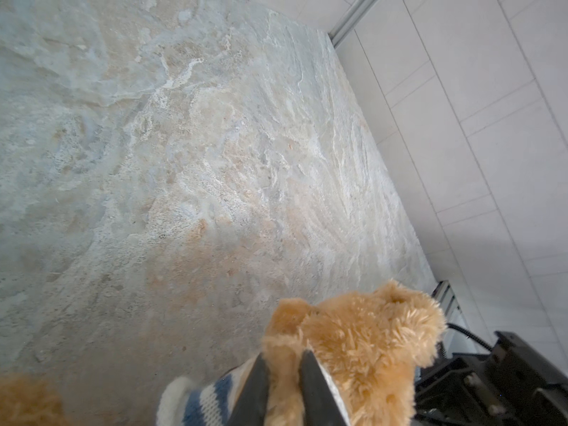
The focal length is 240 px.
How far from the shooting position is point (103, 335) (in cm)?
19.5

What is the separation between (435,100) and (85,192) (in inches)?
28.36

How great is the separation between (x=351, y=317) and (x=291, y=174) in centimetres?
29.3

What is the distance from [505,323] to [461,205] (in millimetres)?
306

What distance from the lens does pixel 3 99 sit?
0.689ft

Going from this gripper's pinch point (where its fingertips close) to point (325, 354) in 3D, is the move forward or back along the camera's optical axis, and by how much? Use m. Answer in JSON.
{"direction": "forward", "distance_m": 0.034}

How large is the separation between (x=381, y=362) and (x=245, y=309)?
0.621 feet

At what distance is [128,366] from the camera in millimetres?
198

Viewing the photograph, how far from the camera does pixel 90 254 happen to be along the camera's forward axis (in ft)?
0.684

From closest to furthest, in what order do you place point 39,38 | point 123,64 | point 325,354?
point 325,354 → point 39,38 → point 123,64

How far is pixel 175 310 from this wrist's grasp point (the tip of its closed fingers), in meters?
0.182

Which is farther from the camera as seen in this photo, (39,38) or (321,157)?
(321,157)

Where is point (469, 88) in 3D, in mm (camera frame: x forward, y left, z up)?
(558, -423, 264)

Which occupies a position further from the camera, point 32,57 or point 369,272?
point 369,272

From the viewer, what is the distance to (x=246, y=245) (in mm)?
308

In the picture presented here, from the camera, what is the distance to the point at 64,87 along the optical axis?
0.794 feet

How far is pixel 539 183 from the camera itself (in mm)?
512

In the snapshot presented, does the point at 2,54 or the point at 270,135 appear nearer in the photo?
the point at 2,54

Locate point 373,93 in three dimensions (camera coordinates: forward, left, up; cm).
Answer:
(69.8, -25.4, 31.6)

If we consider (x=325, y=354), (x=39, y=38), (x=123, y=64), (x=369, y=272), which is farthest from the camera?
(x=369, y=272)

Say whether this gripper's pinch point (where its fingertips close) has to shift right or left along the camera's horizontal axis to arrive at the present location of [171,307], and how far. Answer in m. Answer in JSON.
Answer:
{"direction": "left", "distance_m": 0.111}

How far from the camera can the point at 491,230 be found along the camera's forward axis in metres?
0.580

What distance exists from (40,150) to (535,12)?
801mm

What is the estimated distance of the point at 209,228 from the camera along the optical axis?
0.935 feet

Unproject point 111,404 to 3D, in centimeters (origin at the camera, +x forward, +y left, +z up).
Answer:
(18.3, 13.9, -14.4)

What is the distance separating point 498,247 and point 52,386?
808 millimetres

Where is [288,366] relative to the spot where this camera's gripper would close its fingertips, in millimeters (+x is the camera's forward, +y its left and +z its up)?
(-10, -2, 6)
